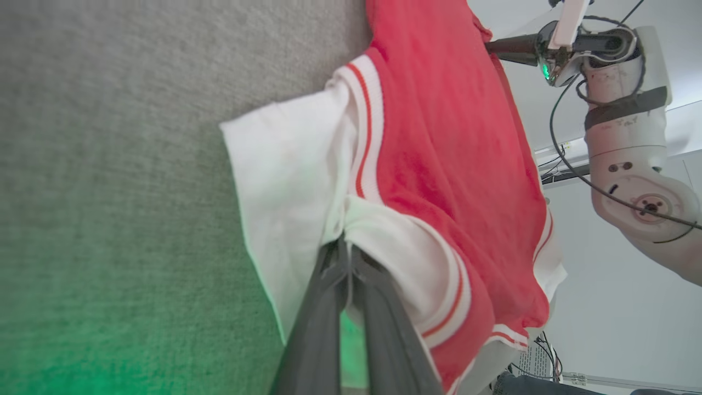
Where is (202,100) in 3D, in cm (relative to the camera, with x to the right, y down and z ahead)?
(-4.4, -2.7, 7.9)

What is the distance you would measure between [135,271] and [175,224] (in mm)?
15

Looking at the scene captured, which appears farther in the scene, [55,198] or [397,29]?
[397,29]

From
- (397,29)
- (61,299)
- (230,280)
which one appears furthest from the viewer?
(397,29)

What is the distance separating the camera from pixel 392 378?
5.4 centimetres

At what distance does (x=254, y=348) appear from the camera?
8.5 cm

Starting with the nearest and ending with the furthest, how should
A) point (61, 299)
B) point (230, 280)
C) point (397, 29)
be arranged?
point (61, 299) → point (230, 280) → point (397, 29)

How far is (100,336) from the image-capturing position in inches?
2.39

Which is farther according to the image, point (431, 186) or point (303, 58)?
point (431, 186)

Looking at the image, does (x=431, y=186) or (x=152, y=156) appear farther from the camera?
(x=431, y=186)

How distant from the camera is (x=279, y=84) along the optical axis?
0.095m

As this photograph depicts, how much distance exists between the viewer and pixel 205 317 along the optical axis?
77 millimetres

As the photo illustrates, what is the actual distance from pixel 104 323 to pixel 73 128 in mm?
47

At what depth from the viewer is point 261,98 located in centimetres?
9.0

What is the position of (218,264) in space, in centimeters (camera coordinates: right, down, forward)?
(-3.9, 2.2, 7.9)

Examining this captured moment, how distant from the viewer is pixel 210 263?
7.8 cm

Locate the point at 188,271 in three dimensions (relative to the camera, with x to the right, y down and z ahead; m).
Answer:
(-0.045, 0.023, 0.074)

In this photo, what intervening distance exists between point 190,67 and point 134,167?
0.108ft

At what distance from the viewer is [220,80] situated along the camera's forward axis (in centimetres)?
8.3

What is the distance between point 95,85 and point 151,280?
5.1 centimetres

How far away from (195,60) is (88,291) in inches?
2.62

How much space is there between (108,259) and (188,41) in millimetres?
63

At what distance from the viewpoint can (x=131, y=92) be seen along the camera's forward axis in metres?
0.068
